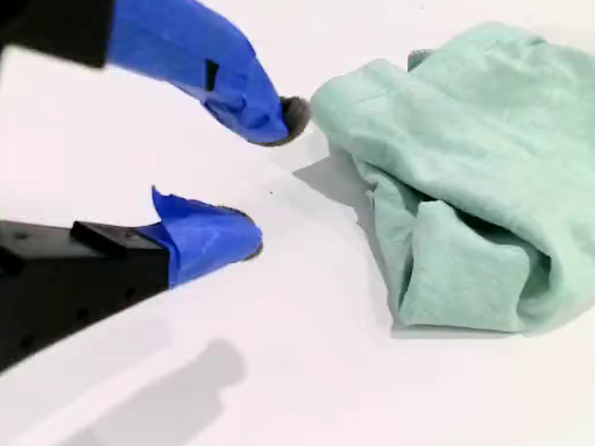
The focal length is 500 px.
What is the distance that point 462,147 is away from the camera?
158 millimetres

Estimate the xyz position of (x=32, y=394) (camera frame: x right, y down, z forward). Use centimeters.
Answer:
(-7.5, 5.3, 14.5)

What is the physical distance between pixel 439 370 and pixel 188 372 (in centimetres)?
7.4

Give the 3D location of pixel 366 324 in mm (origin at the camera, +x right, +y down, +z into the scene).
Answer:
(22, 36, 161)

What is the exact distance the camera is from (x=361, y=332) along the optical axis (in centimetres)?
15.8

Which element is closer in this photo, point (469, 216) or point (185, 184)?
point (469, 216)

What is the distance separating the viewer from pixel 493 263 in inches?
5.74

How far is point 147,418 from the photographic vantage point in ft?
0.448

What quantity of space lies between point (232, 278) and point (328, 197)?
69 millimetres

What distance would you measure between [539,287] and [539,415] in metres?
0.039

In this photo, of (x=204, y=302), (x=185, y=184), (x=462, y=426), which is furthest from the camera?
(x=185, y=184)

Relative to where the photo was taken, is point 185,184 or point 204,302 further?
point 185,184

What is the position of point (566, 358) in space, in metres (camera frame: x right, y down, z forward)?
(0.079, 0.044, 0.147)

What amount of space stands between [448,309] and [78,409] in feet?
0.359

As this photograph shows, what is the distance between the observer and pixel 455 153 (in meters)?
0.159

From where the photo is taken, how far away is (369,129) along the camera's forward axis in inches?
6.40

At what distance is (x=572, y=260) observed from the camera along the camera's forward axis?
0.146 metres

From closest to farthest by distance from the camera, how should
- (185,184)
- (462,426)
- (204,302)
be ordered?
(462,426)
(204,302)
(185,184)

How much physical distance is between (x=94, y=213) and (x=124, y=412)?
11.2 cm

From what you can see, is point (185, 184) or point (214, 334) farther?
point (185, 184)

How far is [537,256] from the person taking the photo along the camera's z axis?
147mm

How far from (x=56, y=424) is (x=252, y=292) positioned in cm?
7.0

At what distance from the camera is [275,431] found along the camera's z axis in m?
0.131
